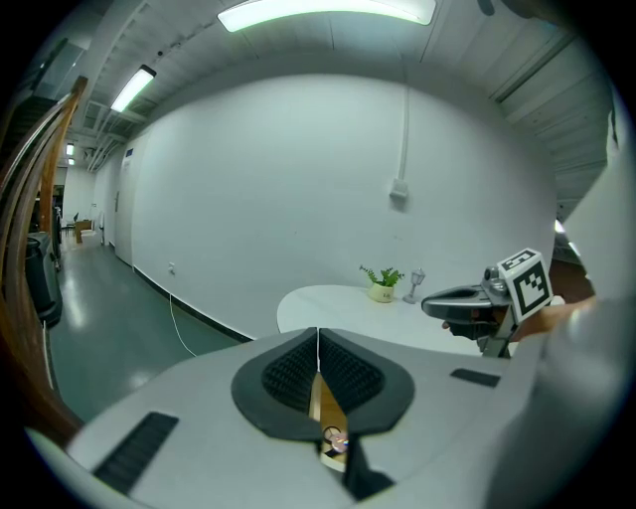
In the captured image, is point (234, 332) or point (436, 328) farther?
point (234, 332)

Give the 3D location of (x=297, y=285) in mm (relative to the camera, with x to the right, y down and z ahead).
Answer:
(-133, 201, 923)

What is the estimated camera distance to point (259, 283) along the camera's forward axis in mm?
967

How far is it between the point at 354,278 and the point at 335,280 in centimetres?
11.2

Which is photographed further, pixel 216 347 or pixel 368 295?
pixel 216 347

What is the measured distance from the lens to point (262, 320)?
3.305 feet

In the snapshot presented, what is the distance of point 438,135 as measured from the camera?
25.98 inches

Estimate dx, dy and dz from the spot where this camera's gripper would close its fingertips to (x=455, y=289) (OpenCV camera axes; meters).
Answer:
(0.240, 0.012, 0.103)

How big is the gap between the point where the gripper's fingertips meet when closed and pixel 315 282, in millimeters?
802

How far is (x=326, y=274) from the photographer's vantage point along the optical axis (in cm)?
88.5

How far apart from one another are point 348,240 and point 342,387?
0.798m

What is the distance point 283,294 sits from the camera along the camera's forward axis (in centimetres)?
94.8

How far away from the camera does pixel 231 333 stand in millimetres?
1078

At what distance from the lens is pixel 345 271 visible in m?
0.865

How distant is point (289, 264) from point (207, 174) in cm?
99.1

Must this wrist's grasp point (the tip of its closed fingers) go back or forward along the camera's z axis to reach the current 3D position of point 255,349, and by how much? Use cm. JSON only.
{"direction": "back", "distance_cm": 3.8}

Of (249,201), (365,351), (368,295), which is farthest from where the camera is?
(249,201)

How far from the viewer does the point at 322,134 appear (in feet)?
2.568

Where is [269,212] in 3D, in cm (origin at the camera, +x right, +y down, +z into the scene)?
(-30.6, -26.0, 89.5)

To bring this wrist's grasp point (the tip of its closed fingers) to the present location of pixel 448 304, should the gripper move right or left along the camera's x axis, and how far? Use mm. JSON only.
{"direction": "right", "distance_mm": 177}

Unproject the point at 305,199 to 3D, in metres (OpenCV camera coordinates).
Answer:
(-0.078, -0.321, 0.850)

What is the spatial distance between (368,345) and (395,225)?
33.28 inches

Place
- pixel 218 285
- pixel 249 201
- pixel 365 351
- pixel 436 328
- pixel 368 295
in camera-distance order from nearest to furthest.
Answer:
pixel 365 351
pixel 436 328
pixel 368 295
pixel 249 201
pixel 218 285

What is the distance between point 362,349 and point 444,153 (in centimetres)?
119.4

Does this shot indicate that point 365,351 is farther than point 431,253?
No

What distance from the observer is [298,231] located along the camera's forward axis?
2.886 ft

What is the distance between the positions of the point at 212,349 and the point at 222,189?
1223 mm
